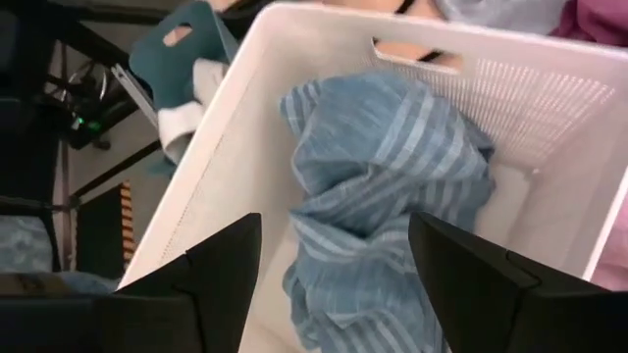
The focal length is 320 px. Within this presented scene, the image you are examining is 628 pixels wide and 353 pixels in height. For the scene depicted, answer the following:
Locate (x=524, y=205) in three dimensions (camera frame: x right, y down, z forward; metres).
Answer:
(0.227, 0.031, 0.339)

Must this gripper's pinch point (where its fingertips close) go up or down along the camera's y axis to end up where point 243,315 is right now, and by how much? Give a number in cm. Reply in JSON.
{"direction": "down", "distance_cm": 2.0}

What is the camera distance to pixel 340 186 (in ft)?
0.999

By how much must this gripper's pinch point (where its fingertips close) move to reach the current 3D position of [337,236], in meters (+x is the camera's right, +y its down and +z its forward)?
(0.013, 0.039, 0.192)

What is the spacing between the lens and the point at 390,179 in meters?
0.296

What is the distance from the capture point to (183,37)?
567 millimetres

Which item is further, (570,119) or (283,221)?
(283,221)

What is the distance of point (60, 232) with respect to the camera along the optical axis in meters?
2.052

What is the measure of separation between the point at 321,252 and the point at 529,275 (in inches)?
10.21

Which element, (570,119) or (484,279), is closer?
(484,279)

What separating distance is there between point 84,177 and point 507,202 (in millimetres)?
2502

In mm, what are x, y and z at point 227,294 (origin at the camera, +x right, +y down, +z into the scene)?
(-20, 27, 74)

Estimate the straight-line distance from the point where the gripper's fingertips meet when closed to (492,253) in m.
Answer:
0.048

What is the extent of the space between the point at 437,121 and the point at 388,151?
0.047m

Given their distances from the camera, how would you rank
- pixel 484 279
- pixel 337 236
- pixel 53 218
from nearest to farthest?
pixel 484 279 → pixel 337 236 → pixel 53 218

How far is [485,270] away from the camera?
6.7 cm

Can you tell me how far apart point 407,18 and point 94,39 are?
1.754 feet

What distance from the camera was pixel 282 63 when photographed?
33.6 centimetres

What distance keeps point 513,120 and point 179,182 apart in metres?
0.304

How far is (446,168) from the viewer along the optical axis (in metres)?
0.256

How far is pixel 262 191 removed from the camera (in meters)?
0.386

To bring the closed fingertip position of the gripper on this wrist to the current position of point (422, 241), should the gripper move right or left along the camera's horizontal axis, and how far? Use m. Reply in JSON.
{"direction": "right", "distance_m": 0.022}

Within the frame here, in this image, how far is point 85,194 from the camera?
2.080m

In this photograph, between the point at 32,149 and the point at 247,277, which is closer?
the point at 247,277

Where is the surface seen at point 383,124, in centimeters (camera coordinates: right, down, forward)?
(5.5, -4.0, 24.7)

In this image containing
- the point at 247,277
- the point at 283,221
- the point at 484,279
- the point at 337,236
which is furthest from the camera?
the point at 283,221

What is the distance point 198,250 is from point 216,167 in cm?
25.6
